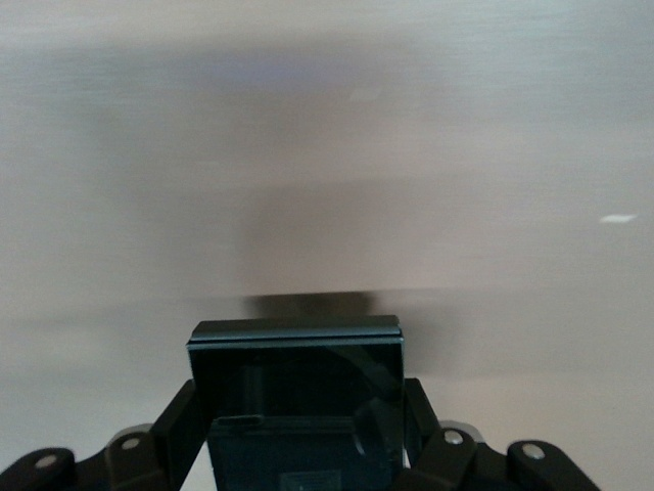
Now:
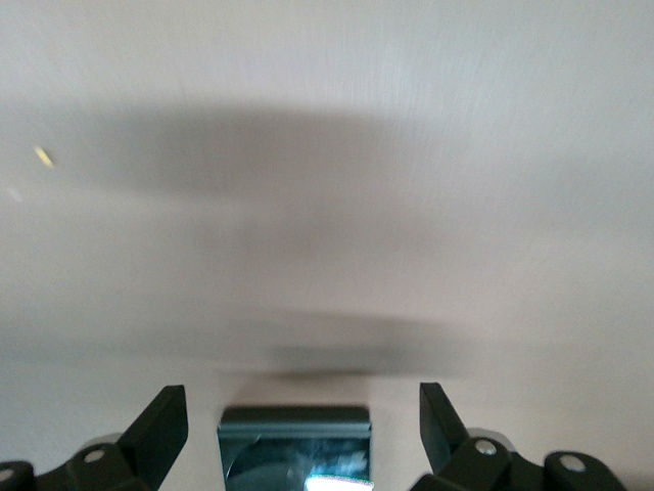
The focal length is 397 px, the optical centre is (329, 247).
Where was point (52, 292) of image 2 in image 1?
out of view
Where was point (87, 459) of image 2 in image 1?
on the gripper
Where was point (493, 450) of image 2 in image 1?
on the gripper
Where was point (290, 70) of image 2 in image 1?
out of view
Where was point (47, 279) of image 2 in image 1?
out of view
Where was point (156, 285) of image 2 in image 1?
out of view
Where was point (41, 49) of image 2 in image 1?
out of view
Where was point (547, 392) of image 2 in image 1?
out of view
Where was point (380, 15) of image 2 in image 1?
out of view
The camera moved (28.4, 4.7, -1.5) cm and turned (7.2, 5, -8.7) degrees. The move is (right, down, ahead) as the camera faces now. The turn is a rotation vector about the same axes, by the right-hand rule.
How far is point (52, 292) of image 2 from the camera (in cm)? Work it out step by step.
Same point in image 1: out of view, so can't triangulate
Estimated depth ≈ 17.7 cm
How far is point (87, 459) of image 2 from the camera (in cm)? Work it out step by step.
Same point in image 1: it moves with the camera, so can't triangulate
Estimated depth ≈ 10.1 cm
